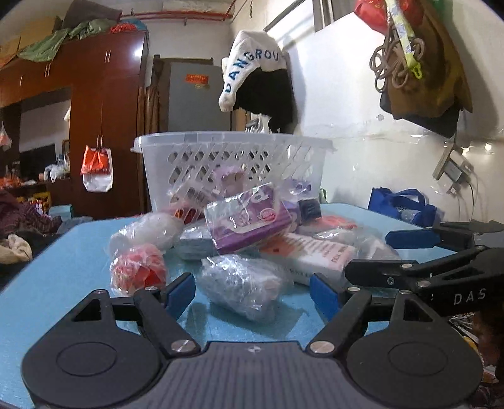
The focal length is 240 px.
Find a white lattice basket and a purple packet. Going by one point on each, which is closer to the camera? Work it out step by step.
White lattice basket: at (233, 163), depth ≈ 28.2 cm
Purple packet: at (249, 217), depth ≈ 17.8 cm
Compare the depths: 17.8 < 28.2
Closer: purple packet
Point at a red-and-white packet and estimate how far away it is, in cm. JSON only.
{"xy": [138, 267], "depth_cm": 13.9}
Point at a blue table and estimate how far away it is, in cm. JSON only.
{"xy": [63, 261], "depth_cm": 20.4}
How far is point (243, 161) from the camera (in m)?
0.284
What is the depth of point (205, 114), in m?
2.498
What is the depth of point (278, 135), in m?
0.277
